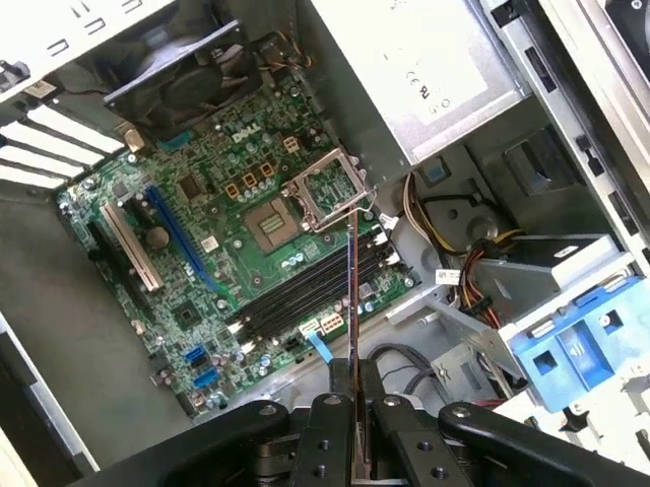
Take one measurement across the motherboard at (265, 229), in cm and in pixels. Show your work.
Actual span ≈ 24.3 cm
Endpoints: (122, 308), (359, 179)
Apparent span = √((359 − 122)² + (308 − 179)²) = 270 px
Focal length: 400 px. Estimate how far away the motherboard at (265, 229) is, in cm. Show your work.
Depth = focal length × actual span / apparent span = 400 × 24.3 / 270 = 36.0 cm
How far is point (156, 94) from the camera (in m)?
0.246
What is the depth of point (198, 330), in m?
0.367
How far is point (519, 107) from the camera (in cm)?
25.3
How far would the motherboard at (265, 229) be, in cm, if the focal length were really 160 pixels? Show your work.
Depth = focal length × actual span / apparent span = 160 × 24.3 / 270 = 14.4 cm
